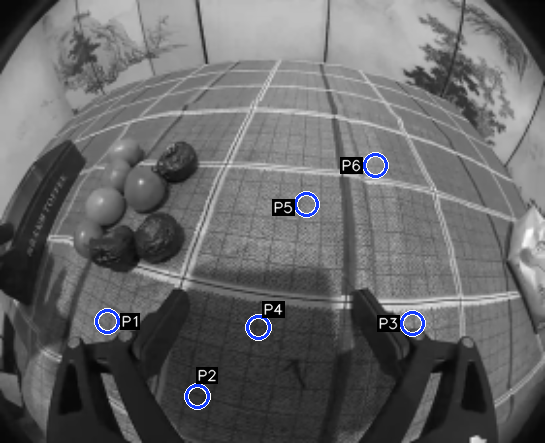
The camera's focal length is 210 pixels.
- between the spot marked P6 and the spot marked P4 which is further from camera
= spot marked P6
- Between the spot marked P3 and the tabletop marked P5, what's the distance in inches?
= 4.5
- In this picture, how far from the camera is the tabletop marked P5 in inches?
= 6.0
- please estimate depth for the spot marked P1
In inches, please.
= 4.3
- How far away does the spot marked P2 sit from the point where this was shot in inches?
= 3.5
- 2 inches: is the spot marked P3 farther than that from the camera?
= yes
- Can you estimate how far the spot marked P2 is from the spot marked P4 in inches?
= 2.3
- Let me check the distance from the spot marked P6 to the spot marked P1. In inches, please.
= 10.5
